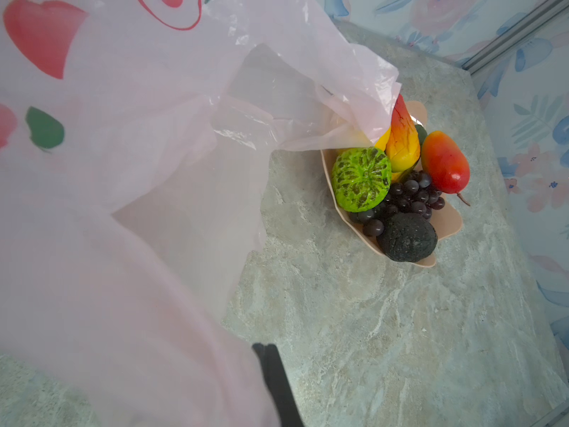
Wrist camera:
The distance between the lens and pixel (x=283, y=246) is 31 centimeters.
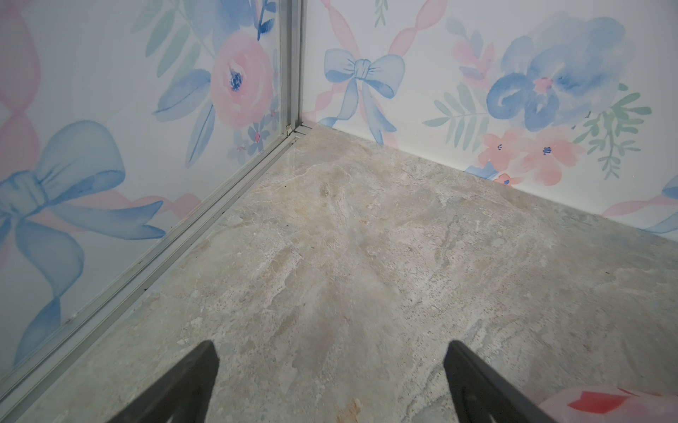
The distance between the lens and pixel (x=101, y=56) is 19 centimeters.
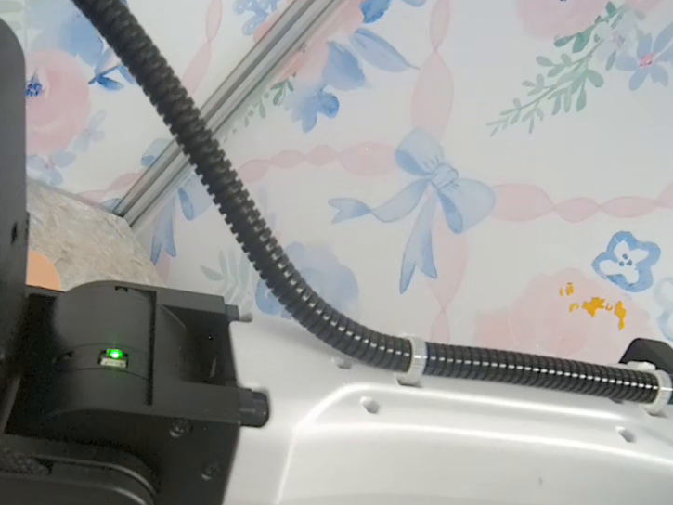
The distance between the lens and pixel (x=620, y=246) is 75 centimeters.
